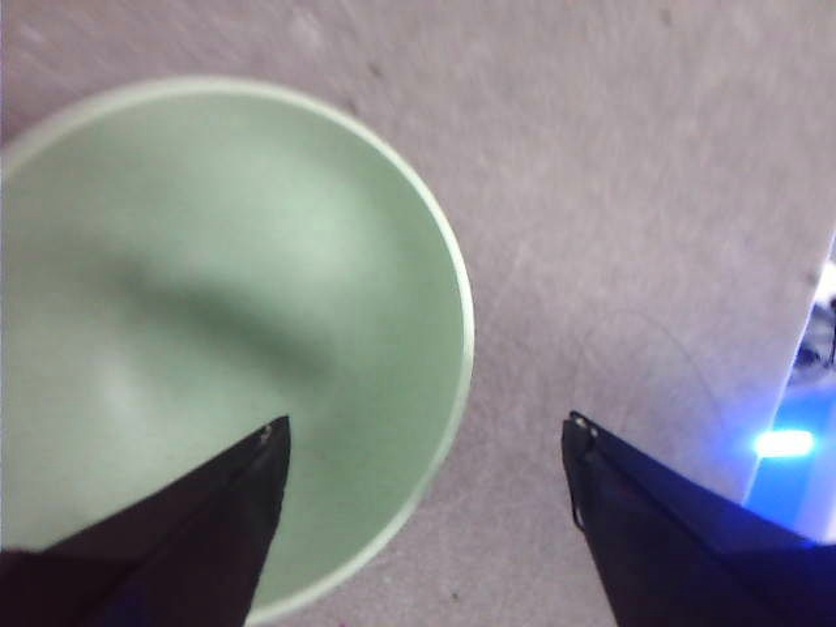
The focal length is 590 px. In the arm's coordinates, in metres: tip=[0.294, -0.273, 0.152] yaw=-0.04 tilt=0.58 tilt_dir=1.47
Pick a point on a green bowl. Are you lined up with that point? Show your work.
Green bowl: at (303, 229)
Spot straight below the gripper: (416, 443)
Offset right in the image: about -0.045 m
Offset up in the image: about 0.082 m
Image right, in the arm's axes = (cos(yaw), sin(yaw)) = (cos(-0.04), sin(-0.04)) = (0.999, -0.040)
Image up, in the arm's axes = (-sin(yaw), cos(yaw)) = (0.040, 0.999)
Move = offset right * image right + offset up * image up = -0.045 * (0.999, -0.040) + 0.082 * (0.040, 0.999) = (-0.042, 0.084) m
Target = tip + move = (0.294, -0.273) + (-0.042, 0.084) = (0.252, -0.189) m
Distance to move = sqrt((-0.042)^2 + 0.084^2) = 0.094 m
Lined up (within 0.02 m)? 0.094 >= 0.02, so no
